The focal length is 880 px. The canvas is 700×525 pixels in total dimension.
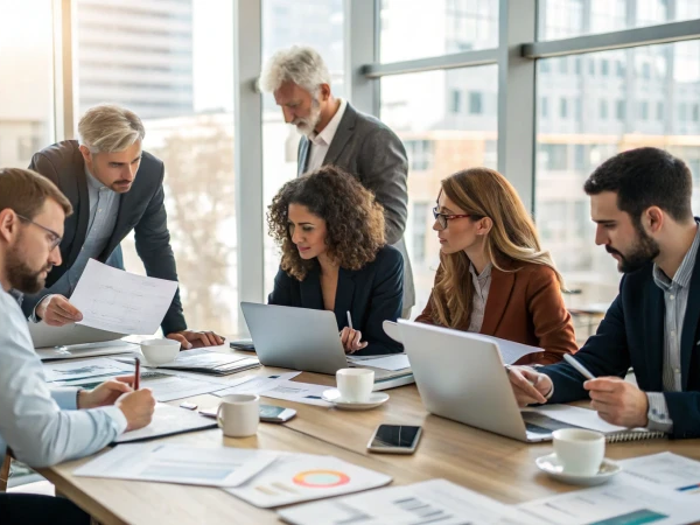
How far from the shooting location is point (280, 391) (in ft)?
7.07

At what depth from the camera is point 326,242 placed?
2915 millimetres

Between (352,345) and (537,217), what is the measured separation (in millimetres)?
1704

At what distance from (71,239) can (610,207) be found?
1855 millimetres

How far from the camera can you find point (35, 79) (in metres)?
4.08

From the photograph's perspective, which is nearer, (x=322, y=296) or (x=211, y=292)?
(x=322, y=296)

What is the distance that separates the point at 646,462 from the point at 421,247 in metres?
3.08

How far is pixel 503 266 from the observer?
261 cm

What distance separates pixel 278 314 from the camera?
2369mm

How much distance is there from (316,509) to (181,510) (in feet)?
0.69

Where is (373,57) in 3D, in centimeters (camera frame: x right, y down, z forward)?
(13, -113, 483)

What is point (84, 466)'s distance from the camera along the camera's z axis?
5.22 feet

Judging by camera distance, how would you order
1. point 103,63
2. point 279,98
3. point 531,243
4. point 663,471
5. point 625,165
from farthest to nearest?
point 103,63 → point 279,98 → point 531,243 → point 625,165 → point 663,471

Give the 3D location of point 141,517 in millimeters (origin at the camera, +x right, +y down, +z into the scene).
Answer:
(-317, 388, 1332)

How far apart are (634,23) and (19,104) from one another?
271cm

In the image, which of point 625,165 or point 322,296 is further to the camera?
point 322,296

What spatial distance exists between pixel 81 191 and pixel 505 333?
1.50m

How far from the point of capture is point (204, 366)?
2.41 metres

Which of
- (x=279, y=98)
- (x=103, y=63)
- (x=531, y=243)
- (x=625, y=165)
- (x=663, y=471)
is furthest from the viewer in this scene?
(x=103, y=63)

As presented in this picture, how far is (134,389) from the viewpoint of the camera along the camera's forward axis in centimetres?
192

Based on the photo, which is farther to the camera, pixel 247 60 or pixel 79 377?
pixel 247 60

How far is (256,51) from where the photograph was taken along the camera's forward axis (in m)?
4.70

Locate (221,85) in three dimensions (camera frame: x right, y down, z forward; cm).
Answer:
(-70, -96, 474)
